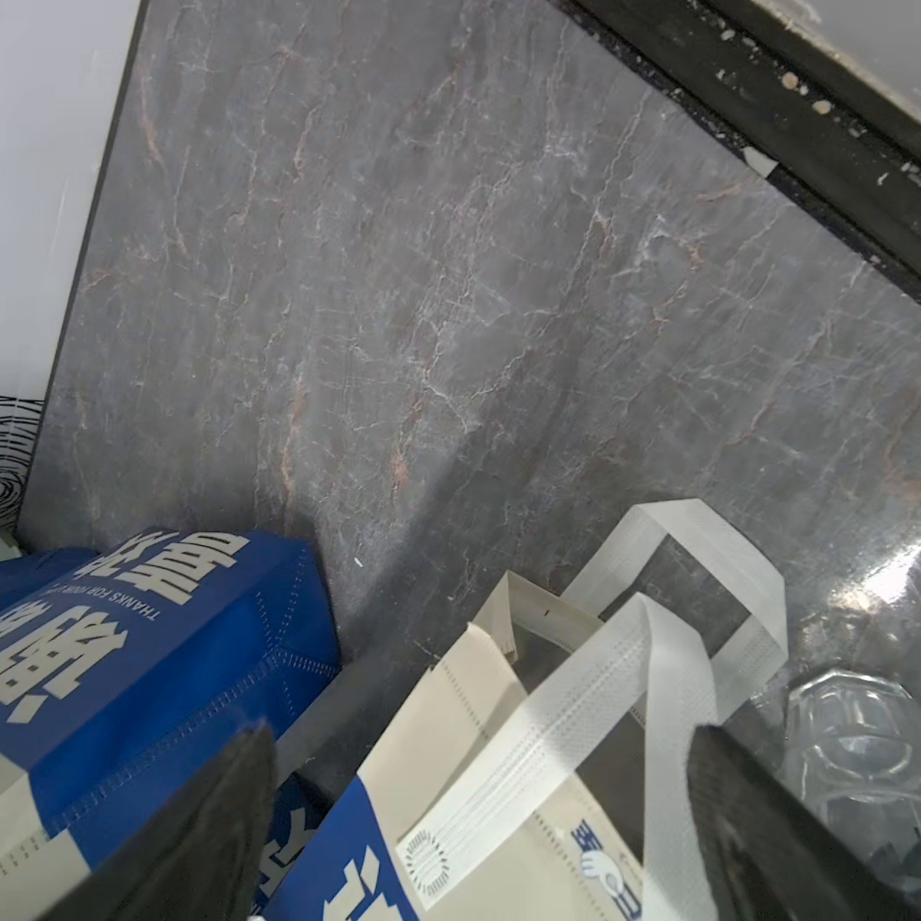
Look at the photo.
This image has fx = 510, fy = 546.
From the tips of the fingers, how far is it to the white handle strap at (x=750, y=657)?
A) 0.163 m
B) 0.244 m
B)
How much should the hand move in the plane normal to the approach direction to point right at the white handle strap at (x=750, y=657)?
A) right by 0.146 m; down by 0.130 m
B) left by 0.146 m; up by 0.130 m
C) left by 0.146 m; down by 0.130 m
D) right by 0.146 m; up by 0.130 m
A)
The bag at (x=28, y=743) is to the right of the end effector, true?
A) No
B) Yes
A)
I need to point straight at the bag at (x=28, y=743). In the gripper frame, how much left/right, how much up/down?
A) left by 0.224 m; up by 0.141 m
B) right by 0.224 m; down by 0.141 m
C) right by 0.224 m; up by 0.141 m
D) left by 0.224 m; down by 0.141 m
D)
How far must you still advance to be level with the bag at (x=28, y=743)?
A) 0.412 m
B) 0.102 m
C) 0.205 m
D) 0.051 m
B)
